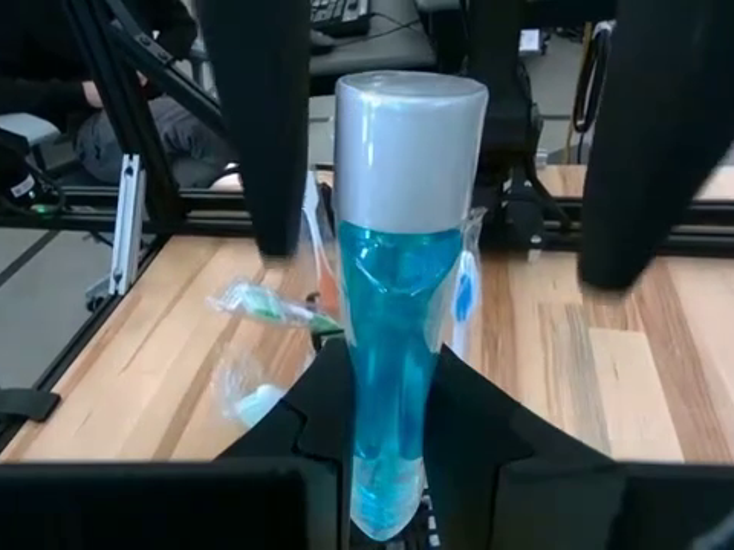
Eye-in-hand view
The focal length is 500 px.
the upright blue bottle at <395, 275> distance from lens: 0.076 m.
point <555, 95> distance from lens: 2.684 m.
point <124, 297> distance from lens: 0.510 m.
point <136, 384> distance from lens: 0.417 m.
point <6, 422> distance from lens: 0.395 m.
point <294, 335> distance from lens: 0.449 m.
